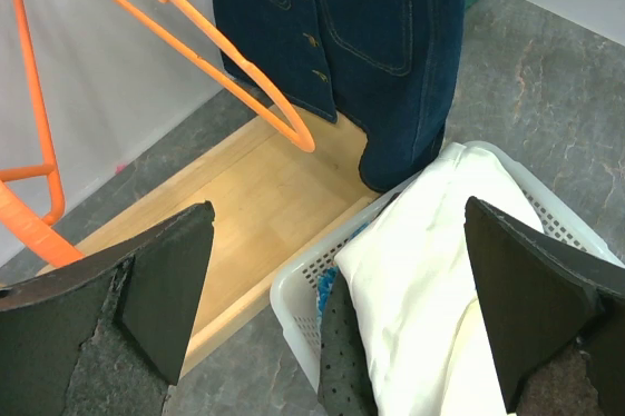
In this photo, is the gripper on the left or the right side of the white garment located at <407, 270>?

left

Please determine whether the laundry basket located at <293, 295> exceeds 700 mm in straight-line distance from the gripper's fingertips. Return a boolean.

false

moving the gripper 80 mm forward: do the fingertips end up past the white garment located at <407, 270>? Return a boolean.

false

